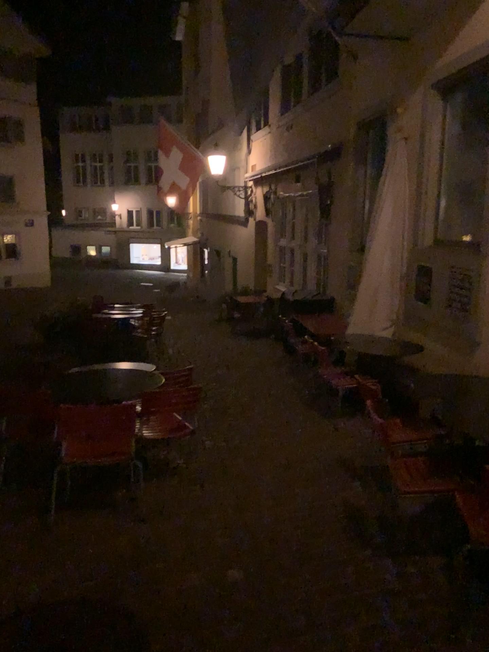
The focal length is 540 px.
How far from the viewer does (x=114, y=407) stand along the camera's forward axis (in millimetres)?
3242

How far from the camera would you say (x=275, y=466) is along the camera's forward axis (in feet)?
13.7

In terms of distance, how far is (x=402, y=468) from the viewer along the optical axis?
2943 millimetres

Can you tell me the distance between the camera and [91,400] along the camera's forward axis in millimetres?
3471

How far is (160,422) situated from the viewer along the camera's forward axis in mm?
3645

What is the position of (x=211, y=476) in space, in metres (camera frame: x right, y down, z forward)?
(-0.24, 1.16, 4.01)

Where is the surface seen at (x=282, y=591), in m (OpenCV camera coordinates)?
(0.19, 1.31, 2.61)

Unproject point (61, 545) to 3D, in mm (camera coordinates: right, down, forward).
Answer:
(-1005, 1247, 2986)

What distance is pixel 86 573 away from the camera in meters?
2.73

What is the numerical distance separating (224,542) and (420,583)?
3.48ft

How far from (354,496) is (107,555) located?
1621 mm

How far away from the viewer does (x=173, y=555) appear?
2912 millimetres

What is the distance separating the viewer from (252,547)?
3.00 meters

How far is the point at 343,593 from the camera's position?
2.56 meters

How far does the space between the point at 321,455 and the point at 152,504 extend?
147cm
